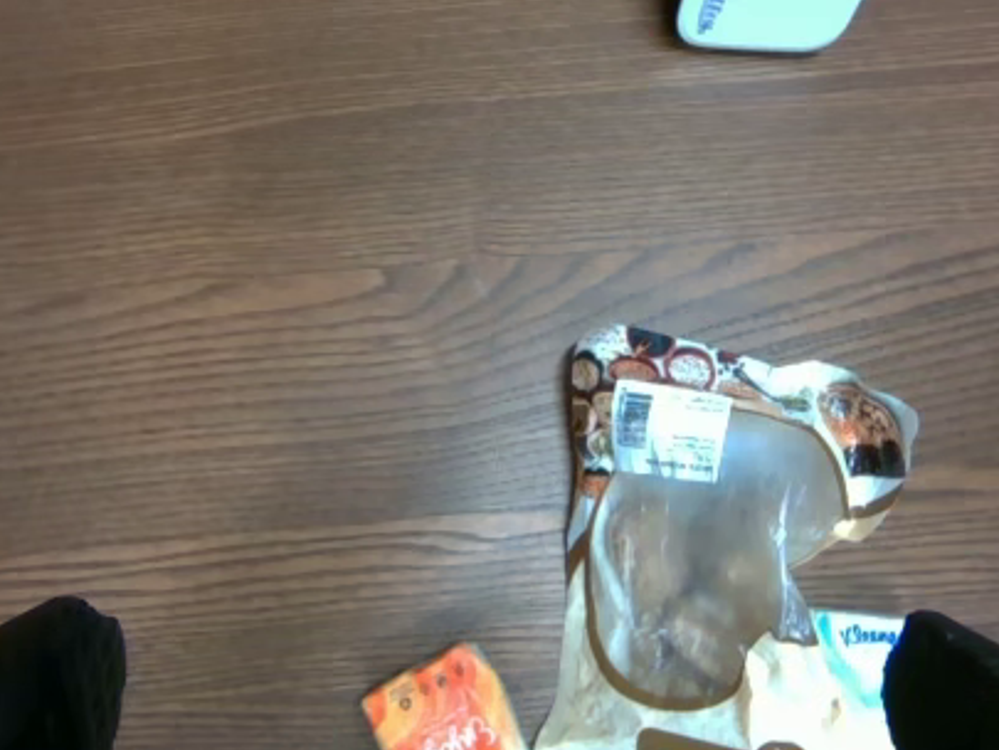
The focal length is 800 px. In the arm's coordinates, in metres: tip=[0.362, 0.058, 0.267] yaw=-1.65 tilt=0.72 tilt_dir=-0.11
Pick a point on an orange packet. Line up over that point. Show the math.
Orange packet: at (437, 711)
Going straight down, the gripper lands at: (473, 599)
Error right in the picture ~ -0.015 m
Error up in the picture ~ -0.043 m
Picture right, in the arm's axes = (cos(yaw), sin(yaw)) = (cos(-1.65), sin(-1.65)) = (-0.079, -0.997)
Picture up, in the arm's axes = (-sin(yaw), cos(yaw)) = (0.997, -0.079)
Move = error right * picture right + error up * picture up = -0.015 * (-0.079, -0.997) + (-0.043) * (0.997, -0.079) = (-0.042, 0.018) m
Target = tip + move = (0.362, 0.058) + (-0.042, 0.018) = (0.320, 0.076) m
Length of the move = sqrt((-0.042)**2 + 0.018**2) = 0.046 m
Already lined up (within 0.02 m)? 0.046 >= 0.02, so no
